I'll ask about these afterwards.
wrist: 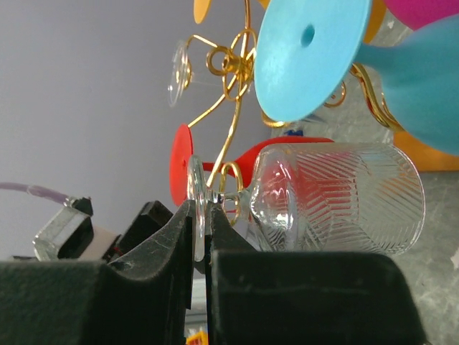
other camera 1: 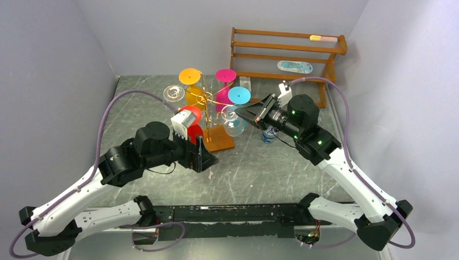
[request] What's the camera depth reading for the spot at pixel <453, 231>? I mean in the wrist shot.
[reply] It's roughly 39.5 cm from the lens.
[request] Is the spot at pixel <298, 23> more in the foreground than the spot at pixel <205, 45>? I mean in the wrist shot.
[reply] Yes
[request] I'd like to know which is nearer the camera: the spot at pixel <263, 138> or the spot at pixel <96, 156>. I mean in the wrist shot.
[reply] The spot at pixel <96, 156> is the nearer one.
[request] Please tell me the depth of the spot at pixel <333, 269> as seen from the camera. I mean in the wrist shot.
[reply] I'd say 3.4 cm.
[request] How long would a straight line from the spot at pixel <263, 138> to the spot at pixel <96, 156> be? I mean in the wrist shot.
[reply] Straight line: 42.3 cm.
